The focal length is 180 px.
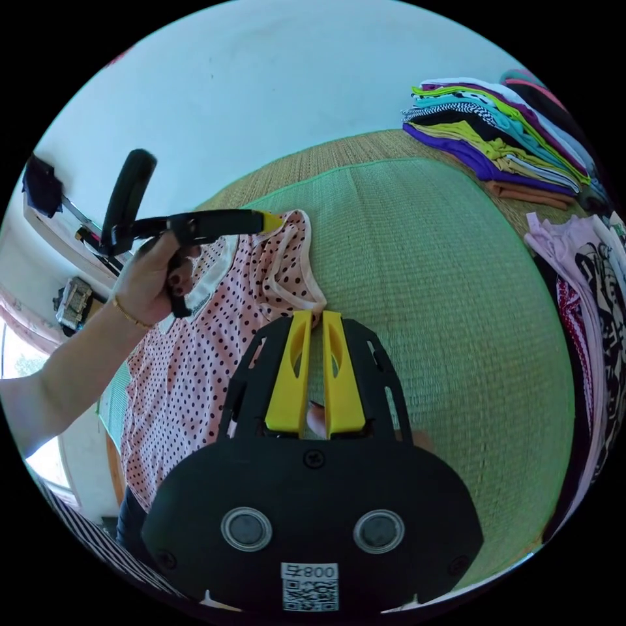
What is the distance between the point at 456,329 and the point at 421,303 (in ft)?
0.203

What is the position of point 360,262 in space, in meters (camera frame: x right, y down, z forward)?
(0.075, -0.095, 0.296)

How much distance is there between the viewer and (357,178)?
38.4 cm

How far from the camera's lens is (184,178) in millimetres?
688

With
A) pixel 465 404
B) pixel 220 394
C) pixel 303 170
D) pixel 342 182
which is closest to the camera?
pixel 465 404

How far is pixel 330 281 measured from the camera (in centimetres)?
30.7

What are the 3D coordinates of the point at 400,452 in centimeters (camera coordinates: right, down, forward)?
(2.7, 4.2, 4.5)

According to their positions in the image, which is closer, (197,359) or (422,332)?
(422,332)

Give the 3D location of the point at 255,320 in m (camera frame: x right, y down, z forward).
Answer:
(-0.108, 0.003, 0.315)

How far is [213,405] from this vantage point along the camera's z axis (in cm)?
28.5

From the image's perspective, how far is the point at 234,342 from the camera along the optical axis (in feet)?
1.072

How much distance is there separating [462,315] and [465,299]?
27 mm

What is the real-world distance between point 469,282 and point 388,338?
15.6cm

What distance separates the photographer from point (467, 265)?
223mm

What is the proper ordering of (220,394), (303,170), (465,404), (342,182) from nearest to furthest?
(465,404)
(220,394)
(342,182)
(303,170)

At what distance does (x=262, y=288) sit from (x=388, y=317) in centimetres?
23.3

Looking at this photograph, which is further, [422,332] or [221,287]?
[221,287]

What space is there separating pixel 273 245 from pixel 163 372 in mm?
459

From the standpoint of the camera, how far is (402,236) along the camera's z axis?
0.282 metres

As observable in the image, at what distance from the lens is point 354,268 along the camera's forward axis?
0.297 metres

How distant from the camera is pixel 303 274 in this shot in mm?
314

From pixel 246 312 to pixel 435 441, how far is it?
1.195ft

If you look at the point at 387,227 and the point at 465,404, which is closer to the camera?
the point at 465,404
